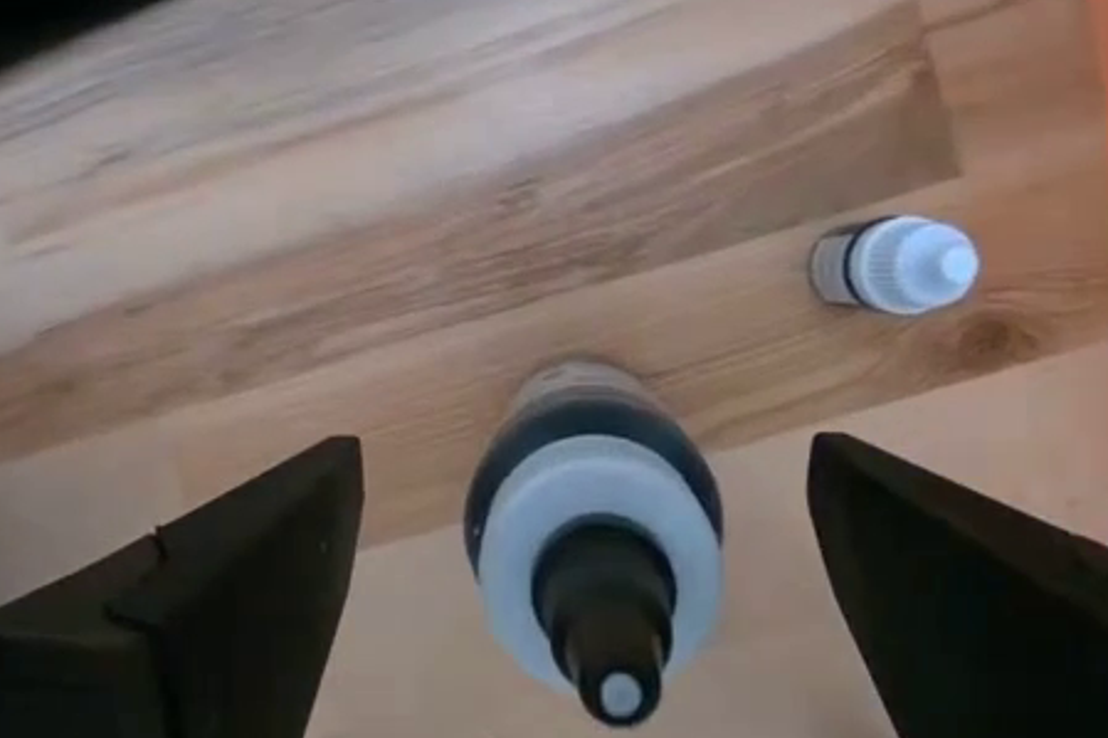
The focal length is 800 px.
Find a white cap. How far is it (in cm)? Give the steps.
Location: (916, 255)
Edges: (847, 266), (978, 266)
Size in the image = 978 − 847 = 131 px
Real size ≈ 2.3 cm
Depth = focal length × real size ÷ size in the image = 800 × 2.3 ÷ 131 = 14.0 cm
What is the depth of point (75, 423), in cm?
19.1
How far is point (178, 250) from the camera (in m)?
0.19
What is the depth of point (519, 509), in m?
0.09
